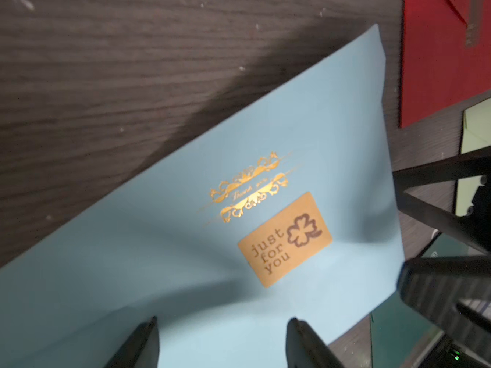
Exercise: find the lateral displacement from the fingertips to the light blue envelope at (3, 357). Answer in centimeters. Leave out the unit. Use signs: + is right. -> -6.1
